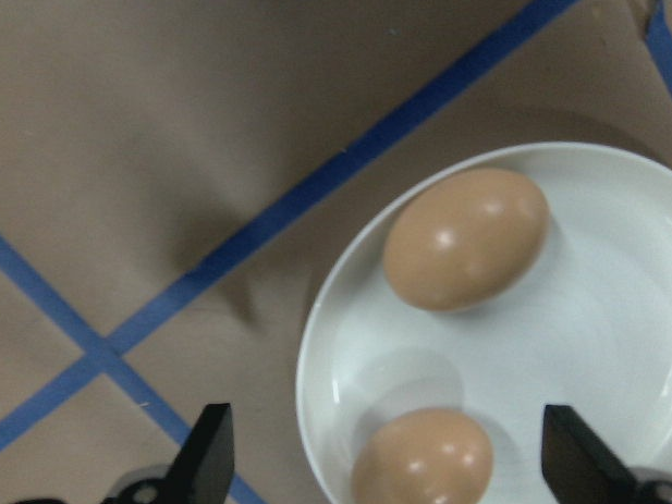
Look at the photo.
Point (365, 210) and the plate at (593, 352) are 0.114 m apart.
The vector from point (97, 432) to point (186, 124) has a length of 0.131 m.
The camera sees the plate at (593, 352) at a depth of 0.210 m.
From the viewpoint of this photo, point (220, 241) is 0.190 m away.
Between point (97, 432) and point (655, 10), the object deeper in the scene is point (97, 432).
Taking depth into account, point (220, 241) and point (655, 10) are 0.179 m apart.
